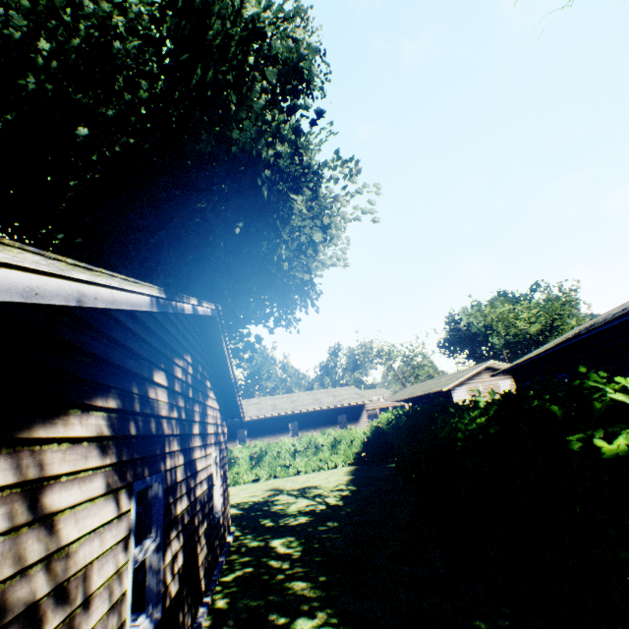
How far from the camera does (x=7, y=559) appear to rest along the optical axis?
5.73 ft

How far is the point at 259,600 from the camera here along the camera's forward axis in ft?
19.7

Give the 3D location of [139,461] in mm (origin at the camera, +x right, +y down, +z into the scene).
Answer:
(-1996, 1672, 3578)

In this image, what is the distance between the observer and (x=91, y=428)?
2.69 m

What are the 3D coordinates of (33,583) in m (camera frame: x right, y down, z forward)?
(-1.71, 1.64, 1.92)

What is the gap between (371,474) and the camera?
1719cm

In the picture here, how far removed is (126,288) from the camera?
2.16m

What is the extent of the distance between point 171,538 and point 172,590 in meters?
0.63

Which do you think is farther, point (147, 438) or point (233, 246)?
point (233, 246)

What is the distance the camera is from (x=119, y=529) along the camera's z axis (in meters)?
3.00

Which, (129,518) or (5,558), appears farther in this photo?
(129,518)

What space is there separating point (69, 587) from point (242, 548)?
8077 millimetres

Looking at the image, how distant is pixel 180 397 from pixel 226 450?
5996 mm

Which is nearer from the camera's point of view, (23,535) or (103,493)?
(23,535)

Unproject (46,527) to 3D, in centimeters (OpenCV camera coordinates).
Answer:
(-176, 140, 206)

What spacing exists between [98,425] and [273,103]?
11.1 metres

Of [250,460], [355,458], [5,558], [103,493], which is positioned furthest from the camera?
[355,458]

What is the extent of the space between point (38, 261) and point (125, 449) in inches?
105

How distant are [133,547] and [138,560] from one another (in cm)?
23

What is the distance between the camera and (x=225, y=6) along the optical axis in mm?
6617

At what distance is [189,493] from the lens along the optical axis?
5.54 m

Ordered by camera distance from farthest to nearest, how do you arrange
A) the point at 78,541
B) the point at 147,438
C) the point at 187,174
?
the point at 187,174 > the point at 147,438 > the point at 78,541

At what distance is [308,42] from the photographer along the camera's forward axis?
10.9 metres
